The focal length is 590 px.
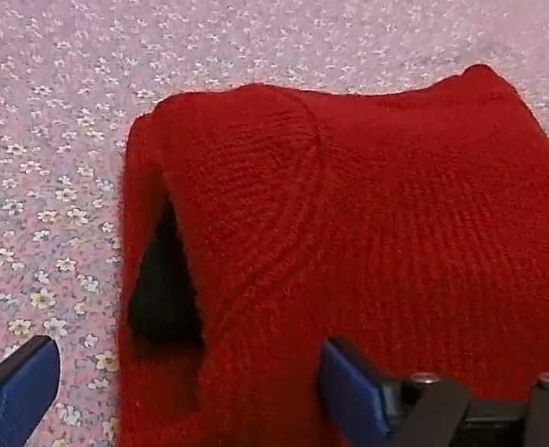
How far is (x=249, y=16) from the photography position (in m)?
0.488

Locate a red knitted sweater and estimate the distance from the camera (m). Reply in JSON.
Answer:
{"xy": [387, 236], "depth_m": 0.196}

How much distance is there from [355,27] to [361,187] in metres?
0.343

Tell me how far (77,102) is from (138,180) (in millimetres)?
116

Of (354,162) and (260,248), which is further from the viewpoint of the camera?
(354,162)

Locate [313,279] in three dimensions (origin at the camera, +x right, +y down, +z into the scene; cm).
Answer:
(1.2, 1.6, 17.4)

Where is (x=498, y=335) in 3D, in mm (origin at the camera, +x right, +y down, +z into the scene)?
(74, 36, 179)

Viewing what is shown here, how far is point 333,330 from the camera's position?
0.548 ft

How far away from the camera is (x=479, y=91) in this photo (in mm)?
302

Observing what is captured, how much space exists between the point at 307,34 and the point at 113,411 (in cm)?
36.7

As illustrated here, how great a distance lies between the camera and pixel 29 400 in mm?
110

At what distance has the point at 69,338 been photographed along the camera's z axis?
0.777 ft

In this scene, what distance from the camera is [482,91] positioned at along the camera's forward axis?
11.98 inches

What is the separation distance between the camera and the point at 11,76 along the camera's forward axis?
372 mm

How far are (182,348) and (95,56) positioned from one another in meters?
0.289

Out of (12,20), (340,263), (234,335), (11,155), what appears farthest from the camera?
(12,20)

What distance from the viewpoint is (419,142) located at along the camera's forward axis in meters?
0.237

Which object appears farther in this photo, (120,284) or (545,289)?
(120,284)
